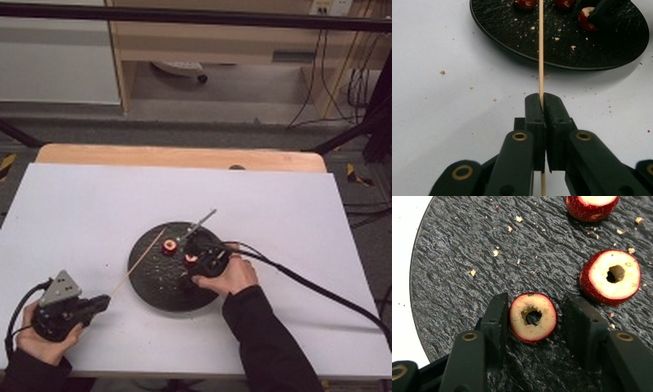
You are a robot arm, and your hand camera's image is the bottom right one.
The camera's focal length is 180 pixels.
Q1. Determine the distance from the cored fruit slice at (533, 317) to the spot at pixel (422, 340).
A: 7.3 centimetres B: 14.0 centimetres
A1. A

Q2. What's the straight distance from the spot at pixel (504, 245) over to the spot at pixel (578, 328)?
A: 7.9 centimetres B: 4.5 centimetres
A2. A

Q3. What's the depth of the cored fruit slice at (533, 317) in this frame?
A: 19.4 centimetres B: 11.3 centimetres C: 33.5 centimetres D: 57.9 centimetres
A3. B

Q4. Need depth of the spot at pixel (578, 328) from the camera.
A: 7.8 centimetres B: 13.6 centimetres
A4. A

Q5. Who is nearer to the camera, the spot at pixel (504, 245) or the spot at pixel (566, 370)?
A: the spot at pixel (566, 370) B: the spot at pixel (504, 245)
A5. A

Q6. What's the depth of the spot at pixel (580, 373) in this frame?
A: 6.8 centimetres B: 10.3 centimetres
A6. B

